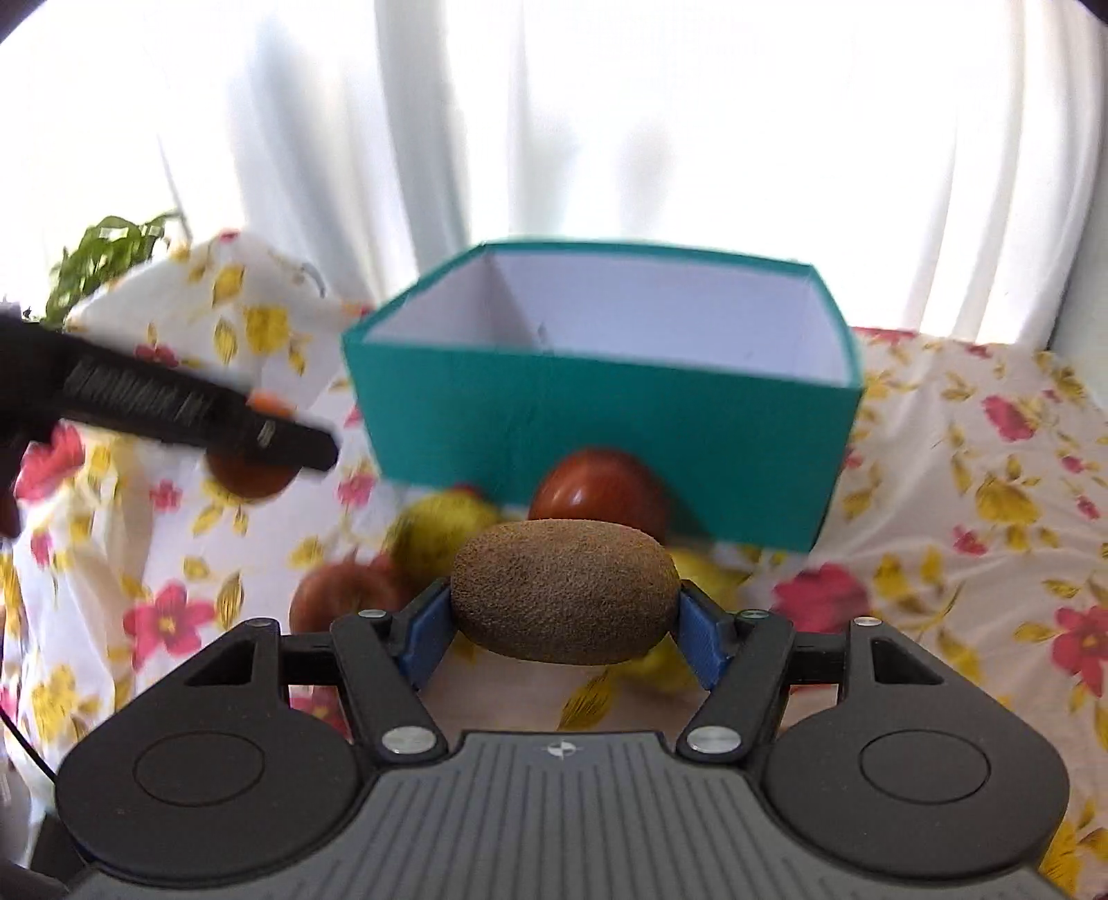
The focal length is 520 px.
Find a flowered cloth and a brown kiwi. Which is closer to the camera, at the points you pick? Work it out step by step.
Flowered cloth: at (969, 485), depth ≈ 30.2 cm
Brown kiwi: at (564, 599), depth ≈ 11.0 cm
Depths: 11.0 < 30.2
Closer to the camera: brown kiwi
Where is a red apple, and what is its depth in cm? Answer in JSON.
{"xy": [602, 485], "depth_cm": 23.7}
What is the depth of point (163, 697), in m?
0.052
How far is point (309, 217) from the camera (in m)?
0.525
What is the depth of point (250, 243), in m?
0.440
